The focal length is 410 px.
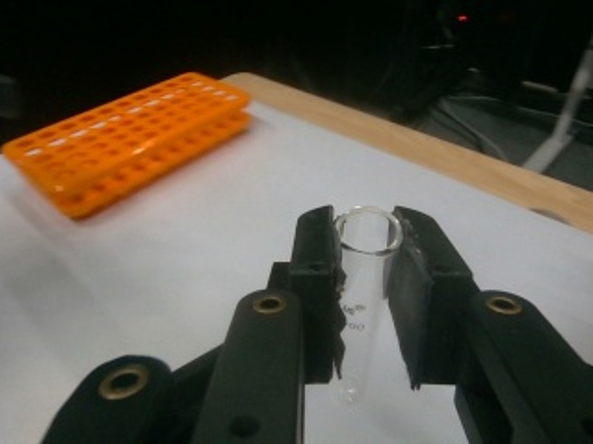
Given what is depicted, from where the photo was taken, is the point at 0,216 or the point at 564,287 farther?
the point at 0,216

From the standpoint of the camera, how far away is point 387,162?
0.446 metres

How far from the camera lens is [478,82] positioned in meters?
1.930

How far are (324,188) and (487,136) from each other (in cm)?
146.8

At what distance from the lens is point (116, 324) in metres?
0.313

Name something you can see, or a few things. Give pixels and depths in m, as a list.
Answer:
- uncapped test tube [361, 296]: 0.091 m

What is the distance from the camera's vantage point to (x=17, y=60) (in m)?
0.836

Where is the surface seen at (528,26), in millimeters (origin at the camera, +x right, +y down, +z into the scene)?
(850, -715, 1412)

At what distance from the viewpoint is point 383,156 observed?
17.91 inches

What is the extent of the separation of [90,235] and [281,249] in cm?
18.3

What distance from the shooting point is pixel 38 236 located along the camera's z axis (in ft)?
1.292

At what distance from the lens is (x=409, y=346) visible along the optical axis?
0.273 feet

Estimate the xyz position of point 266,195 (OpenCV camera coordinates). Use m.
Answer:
(-0.030, -0.027, 0.418)

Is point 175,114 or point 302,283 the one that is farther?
point 175,114

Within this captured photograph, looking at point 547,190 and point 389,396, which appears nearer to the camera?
point 389,396

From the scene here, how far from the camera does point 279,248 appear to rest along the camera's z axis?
36.0cm

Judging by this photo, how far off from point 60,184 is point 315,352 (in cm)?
36.9

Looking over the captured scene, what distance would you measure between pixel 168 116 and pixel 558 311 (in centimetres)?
42.4
